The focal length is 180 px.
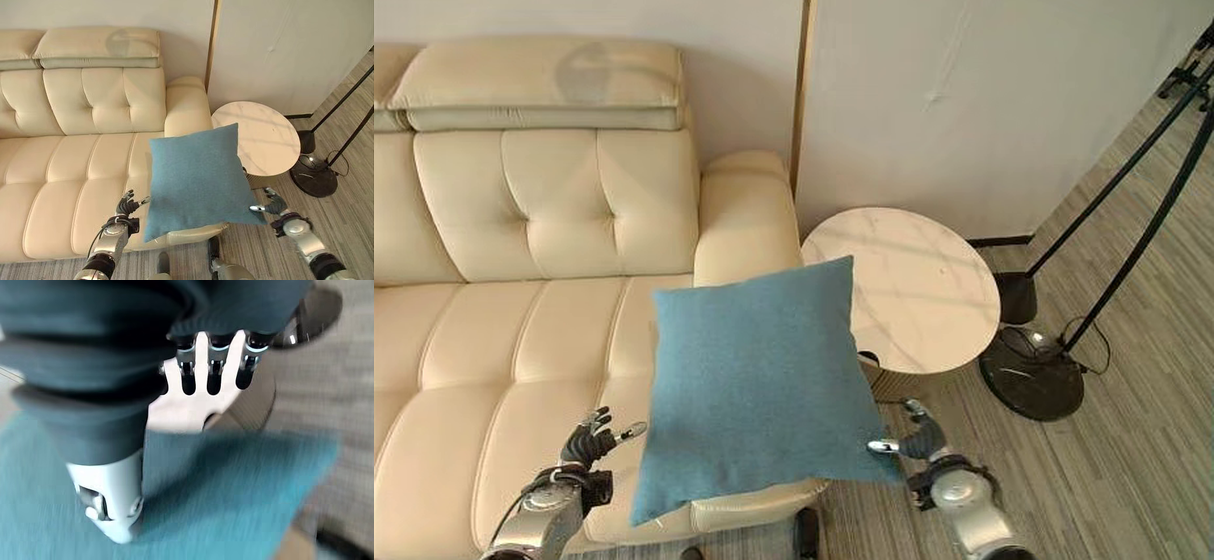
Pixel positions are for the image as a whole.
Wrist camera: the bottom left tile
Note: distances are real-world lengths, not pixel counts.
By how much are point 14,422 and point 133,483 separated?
168mm

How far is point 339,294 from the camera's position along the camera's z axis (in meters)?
0.752

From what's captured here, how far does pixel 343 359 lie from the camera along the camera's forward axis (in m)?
0.652

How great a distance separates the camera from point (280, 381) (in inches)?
29.27

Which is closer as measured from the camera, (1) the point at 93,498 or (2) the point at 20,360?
(2) the point at 20,360

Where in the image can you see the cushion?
(234, 478)

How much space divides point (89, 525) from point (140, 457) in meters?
0.069

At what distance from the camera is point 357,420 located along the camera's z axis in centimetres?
56.0

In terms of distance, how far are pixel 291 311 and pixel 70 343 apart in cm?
8.3

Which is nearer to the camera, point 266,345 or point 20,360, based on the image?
point 20,360

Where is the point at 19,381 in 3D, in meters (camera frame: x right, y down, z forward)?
(-0.551, -0.163, 0.638)

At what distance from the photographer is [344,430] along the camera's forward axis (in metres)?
0.569

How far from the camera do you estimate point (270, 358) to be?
2.663 ft

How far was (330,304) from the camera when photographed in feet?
2.413

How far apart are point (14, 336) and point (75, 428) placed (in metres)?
0.025

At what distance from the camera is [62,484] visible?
0.126 metres

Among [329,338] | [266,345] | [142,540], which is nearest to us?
[142,540]

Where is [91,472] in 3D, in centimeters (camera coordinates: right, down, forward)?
(-2.9, 1.5, 6.1)
